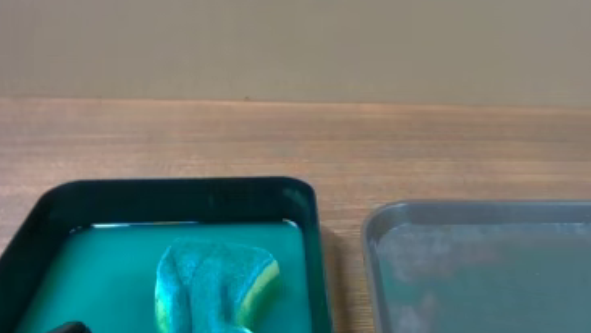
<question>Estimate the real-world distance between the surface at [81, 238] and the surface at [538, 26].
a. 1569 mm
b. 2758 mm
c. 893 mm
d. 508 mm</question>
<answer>d</answer>
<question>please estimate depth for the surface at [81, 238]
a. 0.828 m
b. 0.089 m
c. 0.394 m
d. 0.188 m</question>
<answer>c</answer>
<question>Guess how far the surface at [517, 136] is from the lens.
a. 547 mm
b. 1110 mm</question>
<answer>a</answer>
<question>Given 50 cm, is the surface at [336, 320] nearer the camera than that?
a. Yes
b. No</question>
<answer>a</answer>
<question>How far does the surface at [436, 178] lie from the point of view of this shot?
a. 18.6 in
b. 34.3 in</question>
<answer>a</answer>
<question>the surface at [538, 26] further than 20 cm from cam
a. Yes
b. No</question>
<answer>a</answer>
